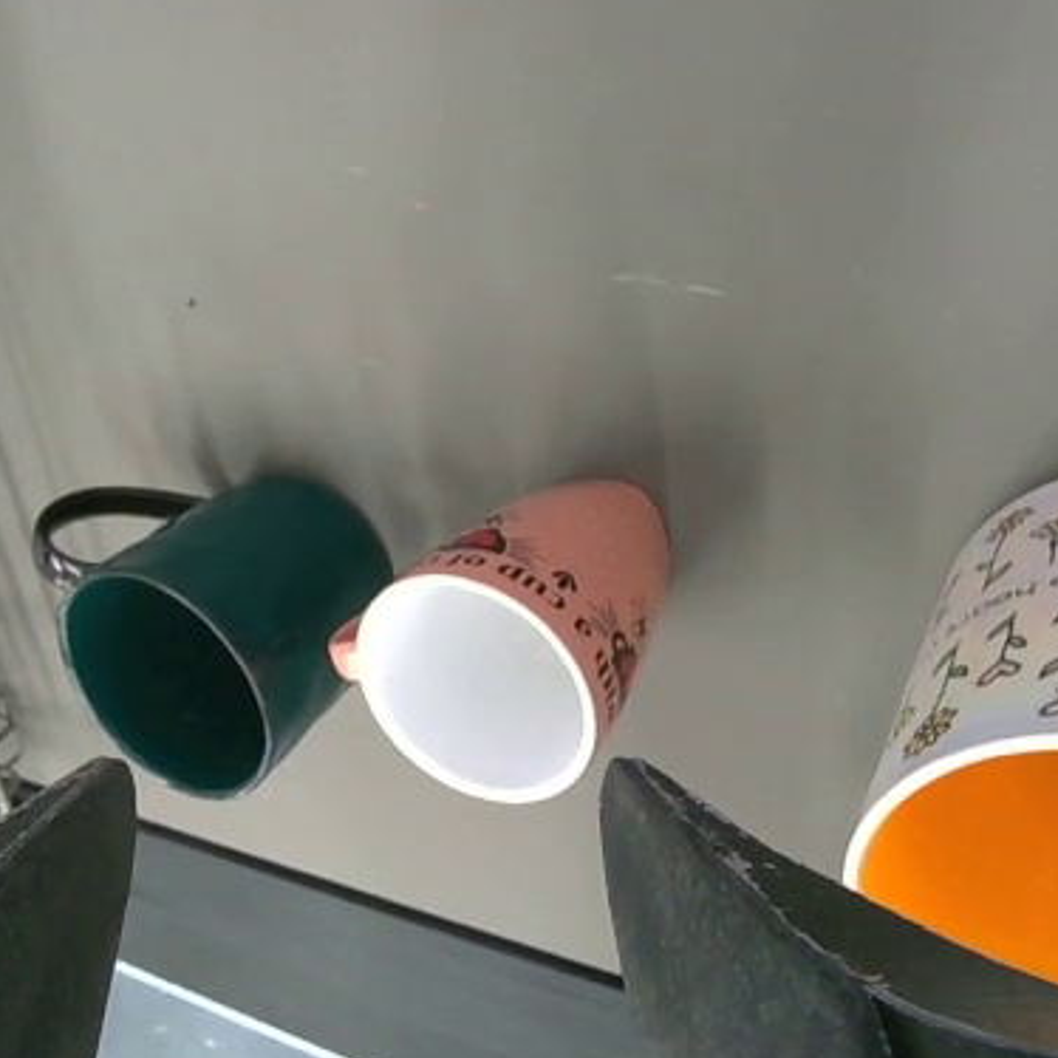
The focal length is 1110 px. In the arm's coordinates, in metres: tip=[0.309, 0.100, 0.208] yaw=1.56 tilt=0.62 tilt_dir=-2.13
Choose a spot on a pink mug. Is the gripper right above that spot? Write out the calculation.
Pink mug: at (496, 654)
Where the gripper would land: (759, 365)
Offset right in the image ≈ -0.035 m
Offset up in the image ≈ -0.059 m
Image right, in the arm's axes = (cos(yaw), sin(yaw)) = (cos(1.56), sin(1.56)) = (0.011, 1.000)
Image up, in the arm's axes = (-sin(yaw), cos(yaw)) = (-1.000, 0.011)
Move = offset right · image right + offset up · image up = -0.035 · (0.011, 1.000) + (-0.059) · (-1.000, 0.011) = (0.059, -0.036) m
Target = tip + move = (0.309, 0.100) + (0.059, -0.036) = (0.368, 0.064) m
Distance to move = √(0.059² + (-0.036)²) = 0.069 m
Lined up (within 0.02 m)? 0.069 ≥ 0.02, so no
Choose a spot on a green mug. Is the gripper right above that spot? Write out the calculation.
Green mug: at (207, 669)
Where the gripper would land: (759, 365)
Offset right in the image ≈ -0.172 m
Offset up in the image ≈ -0.141 m
Image right, in the arm's axes = (cos(yaw), sin(yaw)) = (cos(1.56), sin(1.56)) = (0.011, 1.000)
Image up, in the arm's axes = (-sin(yaw), cos(yaw)) = (-1.000, 0.011)
Move = offset right · image right + offset up · image up = -0.172 · (0.011, 1.000) + (-0.141) · (-1.000, 0.011) = (0.139, -0.174) m
Target = tip + move = (0.309, 0.100) + (0.139, -0.174) = (0.448, -0.074) m
Distance to move = √(0.139² + (-0.174)²) = 0.223 m
Lined up (within 0.02 m)? 0.223 ≥ 0.02, so no
